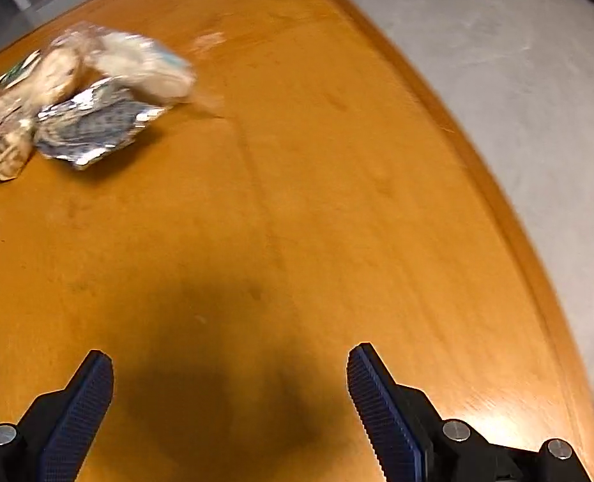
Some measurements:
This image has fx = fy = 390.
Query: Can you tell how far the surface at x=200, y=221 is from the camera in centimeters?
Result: 23.0 cm
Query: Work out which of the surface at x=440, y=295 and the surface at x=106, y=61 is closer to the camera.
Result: the surface at x=440, y=295
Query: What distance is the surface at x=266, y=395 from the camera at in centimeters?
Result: 18.0 cm
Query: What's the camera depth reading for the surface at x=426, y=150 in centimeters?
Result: 23.4 cm
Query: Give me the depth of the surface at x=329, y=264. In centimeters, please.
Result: 20.8 cm
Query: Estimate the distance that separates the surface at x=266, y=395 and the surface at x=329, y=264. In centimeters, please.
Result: 7.5 cm
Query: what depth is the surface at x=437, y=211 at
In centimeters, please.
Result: 21.5 cm
